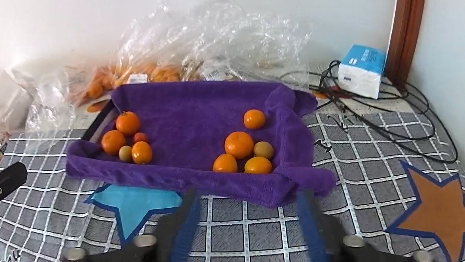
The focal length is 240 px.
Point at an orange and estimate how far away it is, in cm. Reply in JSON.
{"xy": [239, 143], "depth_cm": 32.6}
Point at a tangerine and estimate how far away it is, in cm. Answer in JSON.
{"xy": [126, 122], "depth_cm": 36.2}
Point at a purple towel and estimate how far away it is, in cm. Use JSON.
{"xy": [188, 120], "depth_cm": 40.4}
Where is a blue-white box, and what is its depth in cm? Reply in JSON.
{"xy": [362, 66], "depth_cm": 42.6}
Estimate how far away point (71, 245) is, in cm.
23.0
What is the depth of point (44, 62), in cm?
52.2
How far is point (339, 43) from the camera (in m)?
0.549
